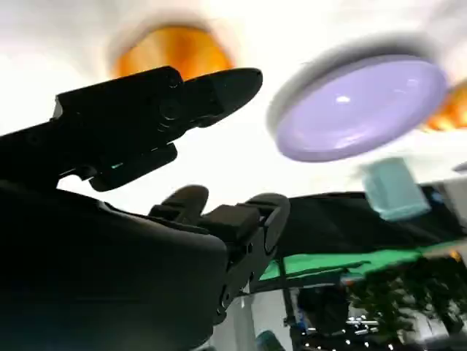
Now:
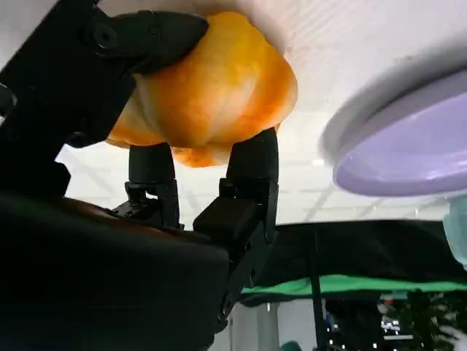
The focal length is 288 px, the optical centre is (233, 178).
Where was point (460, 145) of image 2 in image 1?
[355, 119]
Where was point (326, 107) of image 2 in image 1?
[263, 93]
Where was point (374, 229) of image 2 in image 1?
[326, 213]
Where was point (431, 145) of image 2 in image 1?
[337, 119]
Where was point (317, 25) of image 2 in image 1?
[250, 44]
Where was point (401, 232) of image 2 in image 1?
[348, 212]
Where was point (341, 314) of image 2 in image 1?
[311, 309]
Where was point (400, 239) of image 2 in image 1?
[347, 218]
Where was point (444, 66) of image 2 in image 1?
[324, 65]
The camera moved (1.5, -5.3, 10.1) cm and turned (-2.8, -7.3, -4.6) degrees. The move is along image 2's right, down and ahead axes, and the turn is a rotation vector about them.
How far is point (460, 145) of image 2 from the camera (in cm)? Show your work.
Match in image 1: (355, 119)
Lens distortion: small
Corrected for the turn = (355, 119) rotated by (2.8, 7.3, 4.6) degrees = (408, 112)
Disparity in x = 408 - 460 = -52 px
Pixels from centre = 408 - 233 = 175 px
Depth = (focal length · move right - pixels from centre · move ahead) / disparity = (288 · 1.5 - 175 · 10.1) / (-52) = (432 - 1767.5) / (-52) = -1335.5 / (-52) = 25.7 cm
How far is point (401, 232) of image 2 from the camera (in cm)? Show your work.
Match in image 1: (348, 212)
Lens distortion: small
Corrected for the turn = (348, 212) rotated by (2.8, 7.3, 4.6) degrees = (389, 211)
Disparity in y = 211 - 232 = -21 px
Pixels from centre = 211 - 178 = 33 px
Depth = (focal length · move down - pixels from centre · move ahead) / disparity = (288 · (-5.3) - 33 · 10.1) / (-21) = (-1526.4 - 333.3) / (-21) = -1859.7 / (-21) = 88.6 cm
